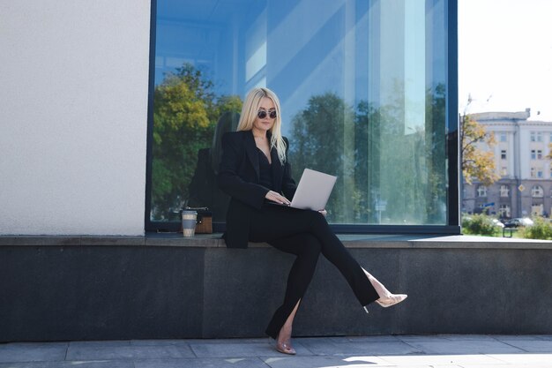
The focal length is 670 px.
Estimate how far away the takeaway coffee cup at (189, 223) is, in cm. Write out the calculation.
Endpoints: (189, 210), (189, 237)
Actual size ≈ 20.7 cm
Size in pixels = 237 - 210 = 27 px
Depth = focal length * actual size / size in pixels = 670 * 20.7 / 27 = 513.7 cm
